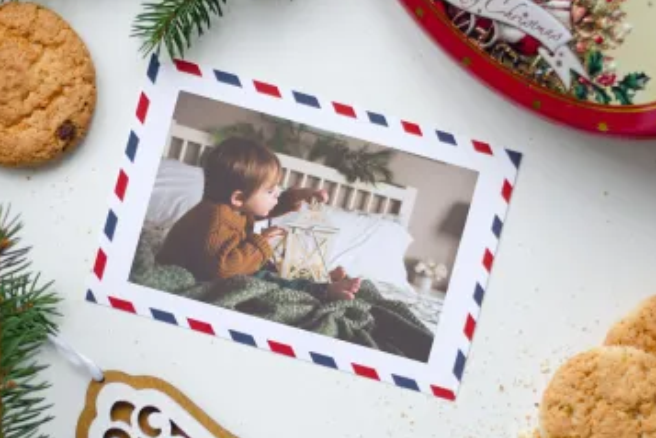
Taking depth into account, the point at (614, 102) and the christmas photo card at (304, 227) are 5.2 in apart.
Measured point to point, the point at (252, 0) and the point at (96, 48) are 2.5 in apart.
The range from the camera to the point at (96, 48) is 25.9 in.
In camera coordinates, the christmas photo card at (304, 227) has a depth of 26.1 in.
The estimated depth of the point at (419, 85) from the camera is 25.9 in.
